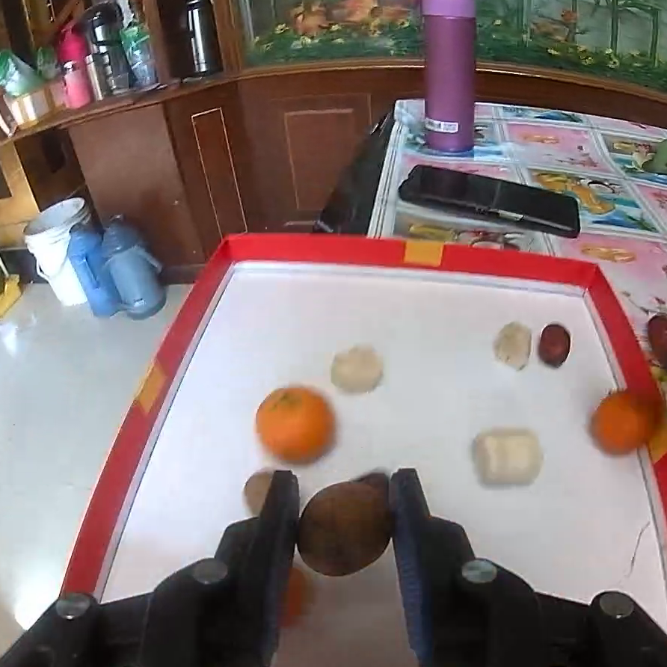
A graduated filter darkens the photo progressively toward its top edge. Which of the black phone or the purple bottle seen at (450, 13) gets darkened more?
the purple bottle

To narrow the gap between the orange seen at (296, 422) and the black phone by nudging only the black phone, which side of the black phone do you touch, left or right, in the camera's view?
right

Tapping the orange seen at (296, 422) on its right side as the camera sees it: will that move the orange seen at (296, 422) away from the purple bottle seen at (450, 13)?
yes

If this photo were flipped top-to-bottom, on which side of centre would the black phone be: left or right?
right

